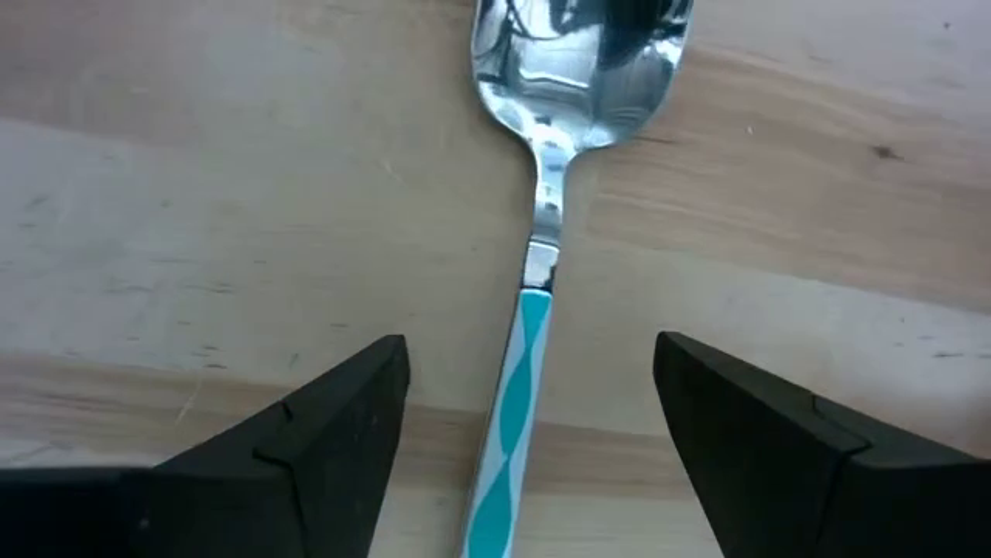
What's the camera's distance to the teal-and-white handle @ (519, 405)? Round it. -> Approx. 11 cm.
